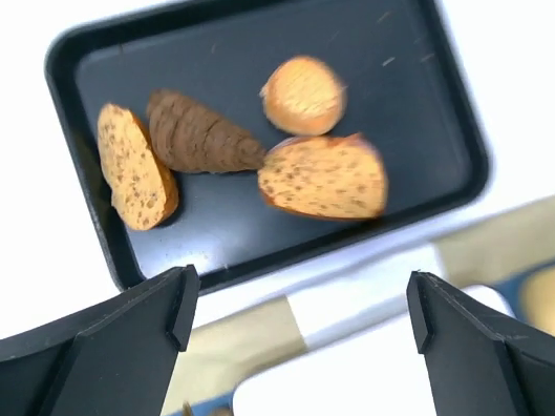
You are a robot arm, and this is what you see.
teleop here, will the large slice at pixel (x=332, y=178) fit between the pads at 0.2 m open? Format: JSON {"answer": true}
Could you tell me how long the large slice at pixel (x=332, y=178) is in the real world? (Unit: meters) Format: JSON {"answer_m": 0.108}
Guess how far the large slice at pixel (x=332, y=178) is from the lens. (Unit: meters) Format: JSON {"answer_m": 0.351}
